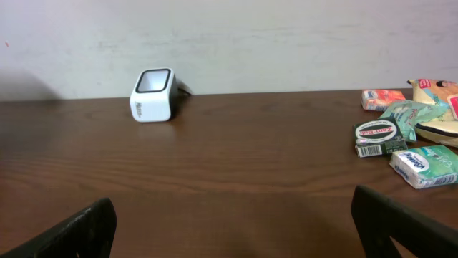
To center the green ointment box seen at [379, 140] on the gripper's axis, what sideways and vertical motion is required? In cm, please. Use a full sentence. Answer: Aligning the claw with the green ointment box seen at [379, 140] in the tool frame takes 22.9 cm right and 9.0 cm down.
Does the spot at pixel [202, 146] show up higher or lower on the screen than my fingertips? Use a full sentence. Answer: The spot at pixel [202, 146] is higher in the shot.
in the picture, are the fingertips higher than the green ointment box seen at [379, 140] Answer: No.
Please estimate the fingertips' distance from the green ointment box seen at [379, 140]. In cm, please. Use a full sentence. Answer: From the fingertips, the distance to the green ointment box seen at [379, 140] comes to 34.3 cm.
